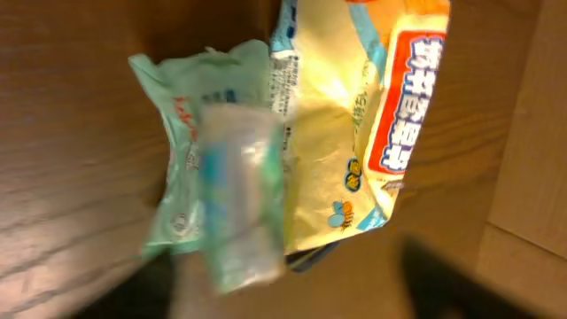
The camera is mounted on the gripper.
Is this statement false or true: the green packet located at (209, 78) is not to the left of the yellow packet located at (357, 49)?
False
With pixel x growing to the right, is the green packet located at (209, 78)'s x-coordinate larger or smaller than the gripper's in the camera image?
Smaller
